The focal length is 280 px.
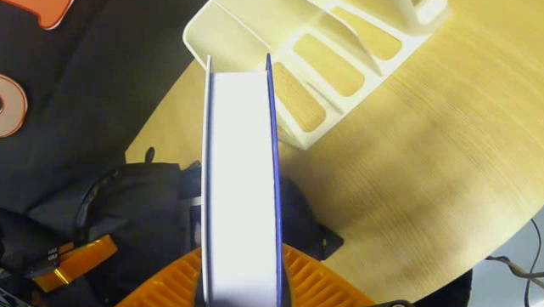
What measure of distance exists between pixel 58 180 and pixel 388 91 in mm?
1051

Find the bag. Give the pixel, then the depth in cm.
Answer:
(146, 207), 28.2 cm

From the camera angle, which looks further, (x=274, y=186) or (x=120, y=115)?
(x=120, y=115)

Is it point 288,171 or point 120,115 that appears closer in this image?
point 288,171

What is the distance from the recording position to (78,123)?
2.095 ft

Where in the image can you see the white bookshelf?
(333, 11)

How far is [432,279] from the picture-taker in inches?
9.65

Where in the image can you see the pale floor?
(504,303)

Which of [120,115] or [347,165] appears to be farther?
[120,115]

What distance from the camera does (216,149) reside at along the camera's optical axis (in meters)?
0.123

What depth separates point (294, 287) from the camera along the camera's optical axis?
0.100 metres

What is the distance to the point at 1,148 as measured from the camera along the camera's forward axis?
505mm

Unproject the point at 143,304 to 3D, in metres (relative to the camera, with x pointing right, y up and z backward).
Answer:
(-0.045, -0.066, -0.079)

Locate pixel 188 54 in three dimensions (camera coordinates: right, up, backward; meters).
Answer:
(-0.220, 0.306, -0.667)

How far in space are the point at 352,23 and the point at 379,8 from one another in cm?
8.5

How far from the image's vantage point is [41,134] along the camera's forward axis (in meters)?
0.577

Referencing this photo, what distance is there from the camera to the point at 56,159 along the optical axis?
68.7cm

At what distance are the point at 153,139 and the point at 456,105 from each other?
0.732 metres

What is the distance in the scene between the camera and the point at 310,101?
0.420 meters

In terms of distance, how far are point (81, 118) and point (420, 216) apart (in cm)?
81.9
